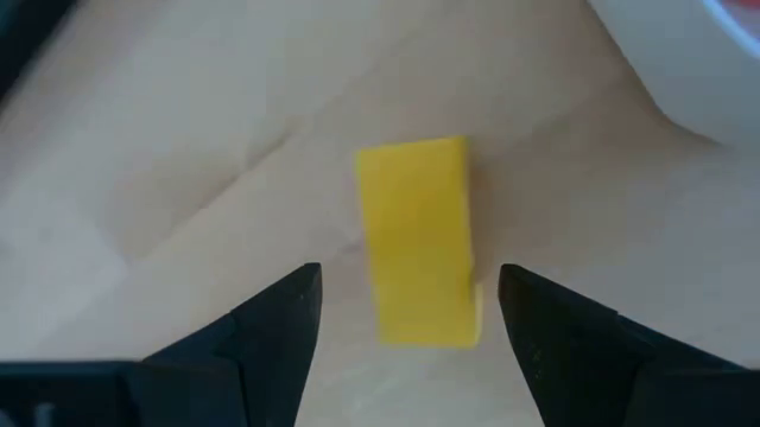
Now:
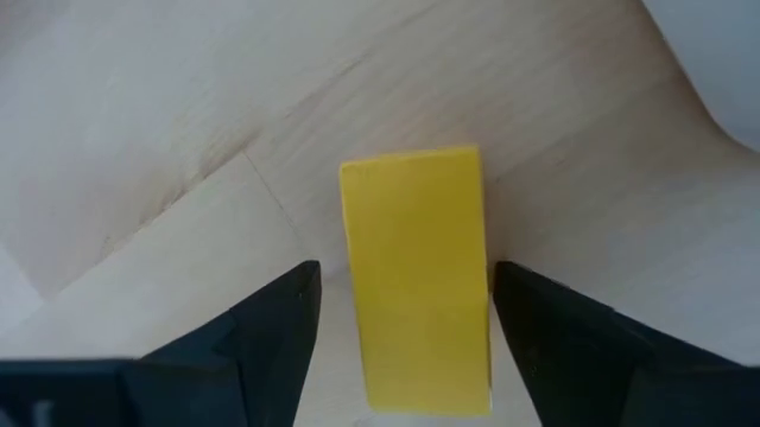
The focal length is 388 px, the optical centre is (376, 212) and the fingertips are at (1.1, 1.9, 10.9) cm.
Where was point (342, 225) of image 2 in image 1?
[358, 206]
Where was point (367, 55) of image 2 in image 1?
[378, 65]
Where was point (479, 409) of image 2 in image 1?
[466, 343]
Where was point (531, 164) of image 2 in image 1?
[510, 151]
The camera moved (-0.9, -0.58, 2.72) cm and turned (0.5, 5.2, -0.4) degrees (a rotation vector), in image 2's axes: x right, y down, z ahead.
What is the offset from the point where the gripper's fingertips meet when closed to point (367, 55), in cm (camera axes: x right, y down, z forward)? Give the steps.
Match in image 1: (378, 65)
Lens distortion: small
Corrected for the turn = (378, 65) rotated by (-0.5, -5.2, 0.4) degrees = (344, 68)
Shift in x = 344 - 367 = -23 px
Pixels from centre = 344 - 376 = -32 px
Depth = (focal length · move right - pixels from centre · move ahead) / shift = (388 · (-0.9) - (-32) · 2.72) / (-23) = (-349.2 - (-87.04)) / (-23) = -262.16 / (-23) = 11.4 cm
Right of the camera = (x - centre x) · depth / focal length = (367 - 376) · 11.4 / 388 = -0.3 cm
Down from the camera = (y - centre y) · depth / focal length = (55 - 212) · 11.4 / 388 = -4.6 cm
From the fingertips = (right, down, depth) - fingertips = (-0.3, -4.6, 11.4) - (1.1, 1.9, 10.9) = (-1.4, -6.5, 0.5) cm
Between the fingers? no
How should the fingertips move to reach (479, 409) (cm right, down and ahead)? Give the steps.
Match in image 1: (466, 343)
Lens distortion: small
Corrected for the turn = (466, 343) rotated by (-0.5, -5.2, 0.4) degrees = (429, 345)
Shift in y = 345 - 409 = -64 px
Pixels from centre = 345 - 212 = 133 px
Depth = (focal length · move down - pixels from centre · move ahead) / shift = (388 · (-0.58) - 133 · 2.72) / (-64) = (-225.04 - 361.76) / (-64) = -586.8 / (-64) = 9.2 cm
Right of the camera = (x - centre x) · depth / focal length = (479 - 376) · 9.2 / 388 = 2.4 cm
Down from the camera = (y - centre y) · depth / focal length = (409 - 212) · 9.2 / 388 = 4.7 cm
From the fingertips = (right, down, depth) - fingertips = (2.4, 4.7, 9.2) - (1.1, 1.9, 10.9) = (1.3, 2.8, -1.7) cm
Between the fingers? no
